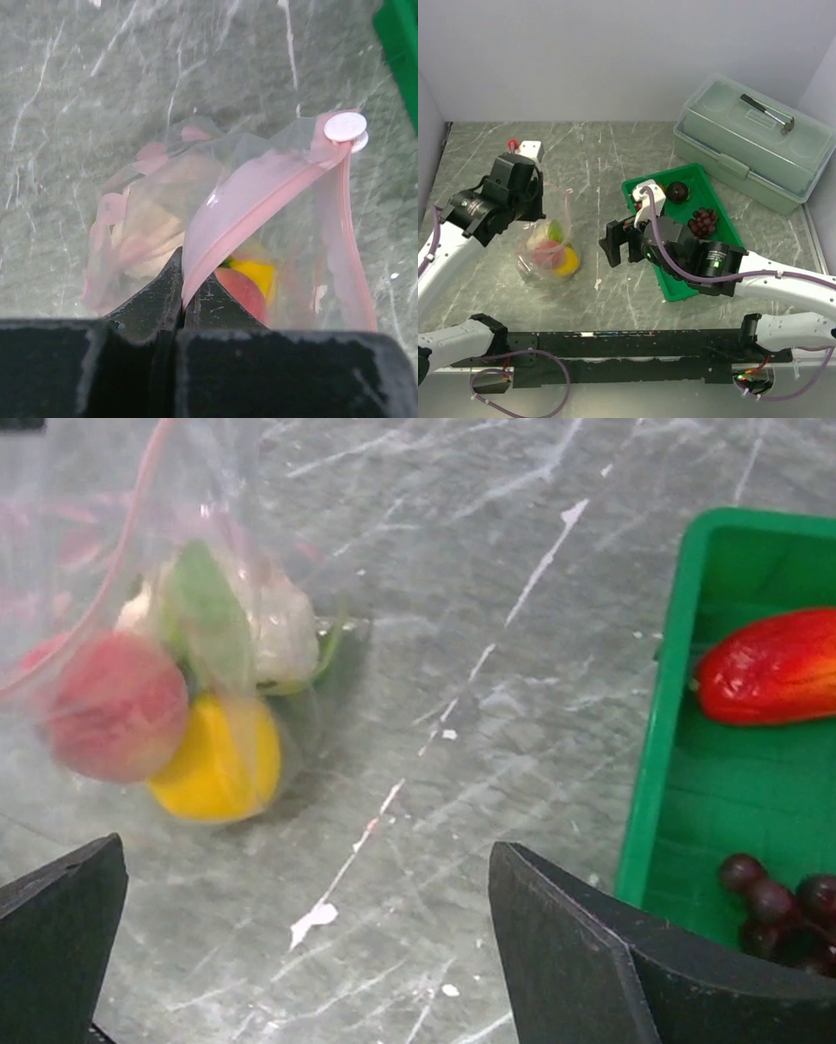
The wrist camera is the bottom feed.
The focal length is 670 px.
Does the end effector need a leftward or rightward shift to align with the red-orange fruit at (818, 661)?
[A] right
[B] left
=> A
does the gripper need to shift left to line up with the yellow-orange fruit at (220, 764)
[A] Yes
[B] No
=> A
How far must the end effector move forward until its tips are level with the red-orange fruit at (818, 661)?
[A] 1.6in
[B] 3.2in
[C] 6.1in
=> C
How far am I from the white-and-green vegetable at (261, 622), measured at the fingertips?
[A] 3.7in
[B] 8.9in
[C] 13.6in
[D] 5.8in
=> B
